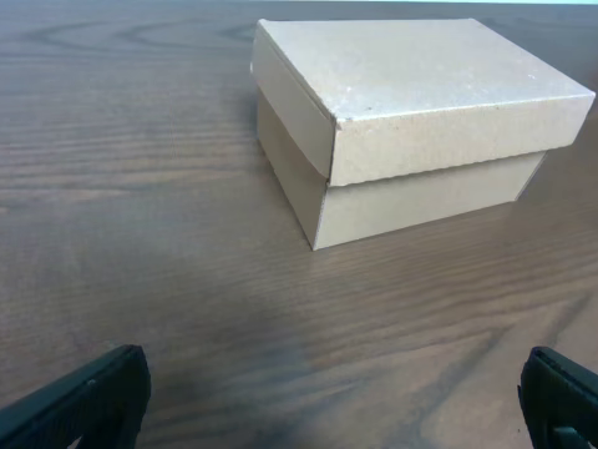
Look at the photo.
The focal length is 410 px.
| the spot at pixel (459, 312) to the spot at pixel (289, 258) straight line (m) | 0.117 |
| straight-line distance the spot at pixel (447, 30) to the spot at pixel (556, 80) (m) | 0.092 |
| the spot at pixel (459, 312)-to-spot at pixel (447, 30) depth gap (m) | 0.053 |
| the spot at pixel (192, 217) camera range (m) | 0.291 |
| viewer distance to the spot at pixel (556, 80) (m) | 0.265 |
